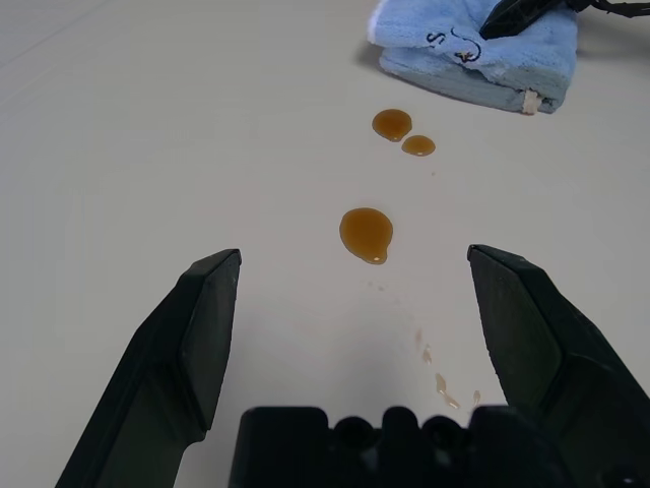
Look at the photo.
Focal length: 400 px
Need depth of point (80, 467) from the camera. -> 6.2 cm or so.
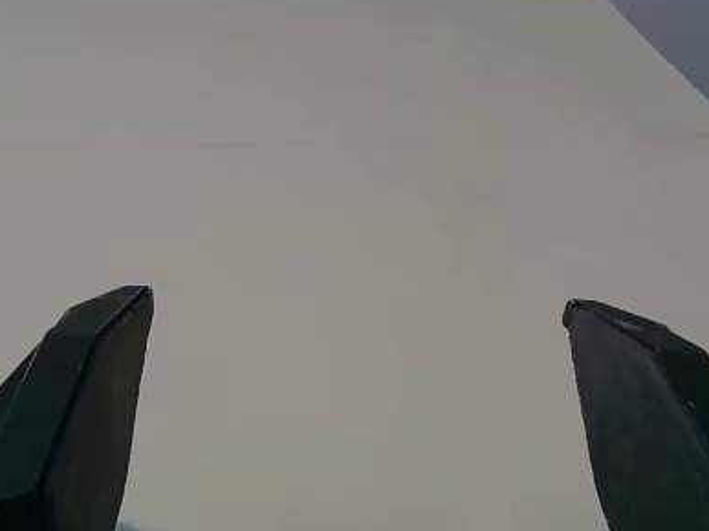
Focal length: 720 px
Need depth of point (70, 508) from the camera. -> 7.7 cm or so.
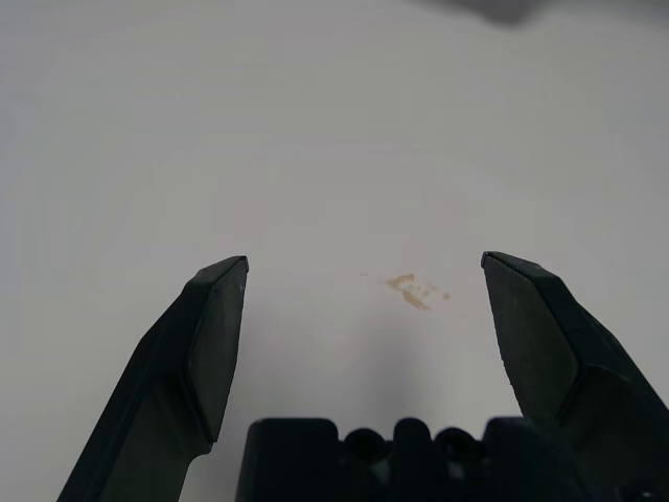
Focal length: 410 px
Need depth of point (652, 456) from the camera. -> 6.7 cm or so.
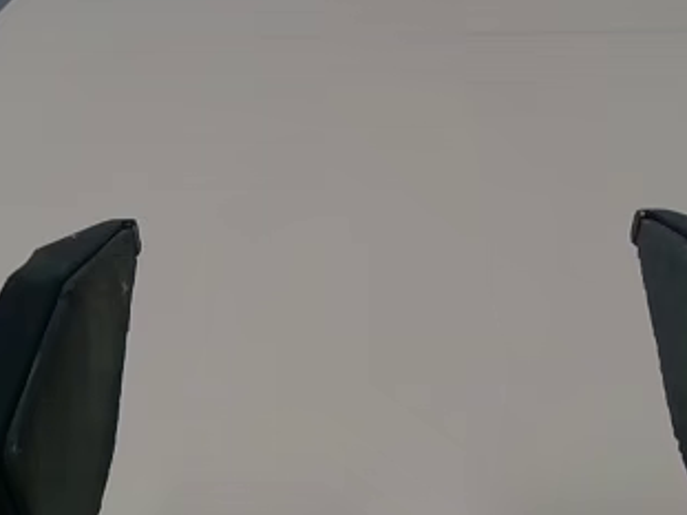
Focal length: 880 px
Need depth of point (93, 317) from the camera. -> 10.9 cm or so.
